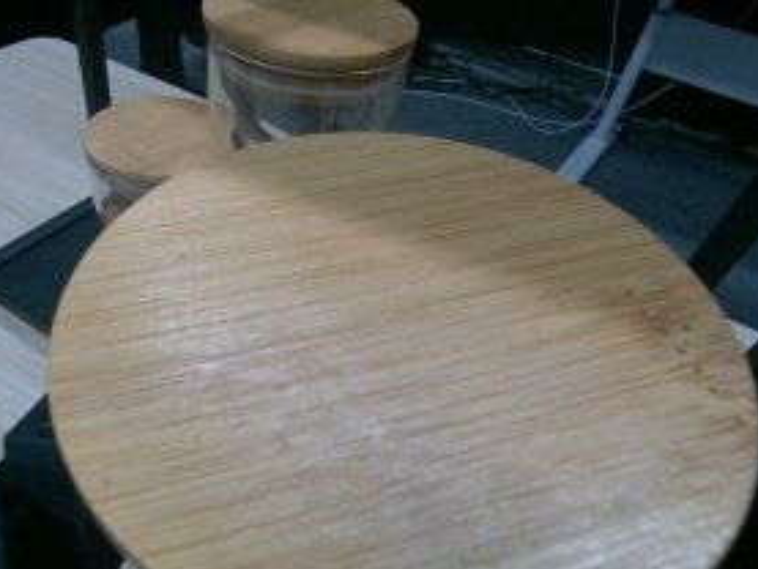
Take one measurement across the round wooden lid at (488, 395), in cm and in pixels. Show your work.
True span ≈ 7.9 cm
Edges: (50, 395), (756, 395)
Span in the image = 756 - 50 = 706 px
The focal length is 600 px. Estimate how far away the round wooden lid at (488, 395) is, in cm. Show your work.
Depth = focal length × true span / span in the image = 600 × 7.9 / 706 = 6.7 cm
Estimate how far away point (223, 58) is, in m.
0.175
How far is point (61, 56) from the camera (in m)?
0.525
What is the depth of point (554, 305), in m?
0.074
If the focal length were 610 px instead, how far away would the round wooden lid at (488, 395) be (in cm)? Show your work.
Depth = focal length × true span / span in the image = 610 × 7.9 / 706 = 6.8 cm
